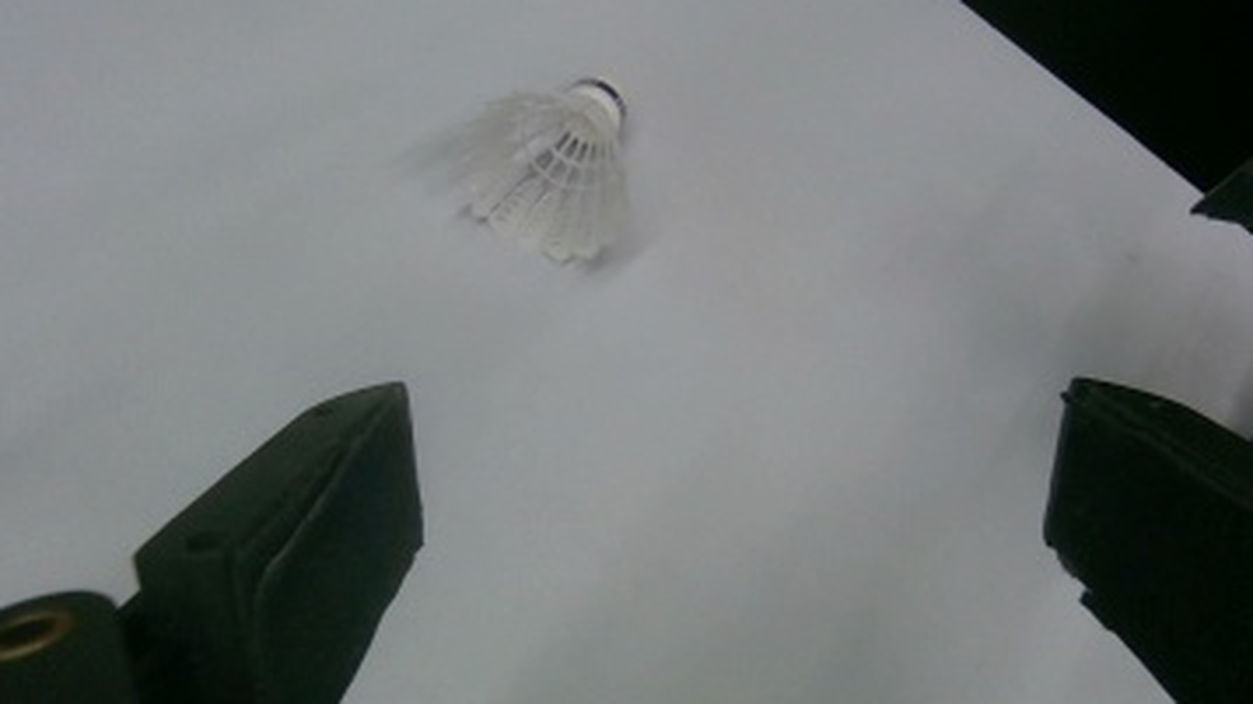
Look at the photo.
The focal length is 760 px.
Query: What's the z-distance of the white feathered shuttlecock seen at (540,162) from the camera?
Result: 0.308 m
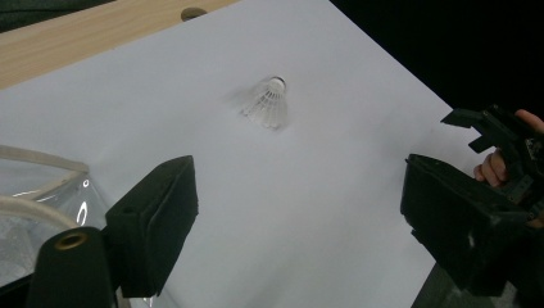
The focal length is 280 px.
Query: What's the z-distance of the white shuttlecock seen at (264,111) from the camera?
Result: 0.395 m
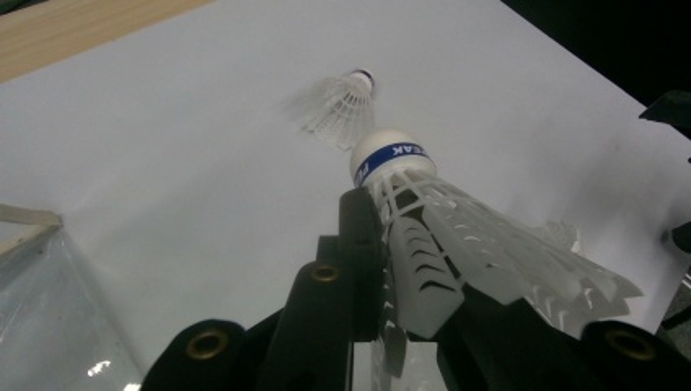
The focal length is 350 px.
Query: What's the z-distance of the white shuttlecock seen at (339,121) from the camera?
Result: 0.319 m
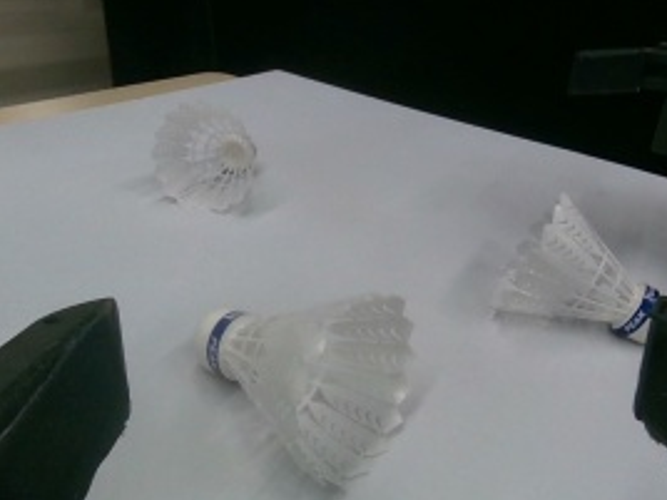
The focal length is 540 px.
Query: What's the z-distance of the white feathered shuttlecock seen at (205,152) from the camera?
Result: 0.352 m
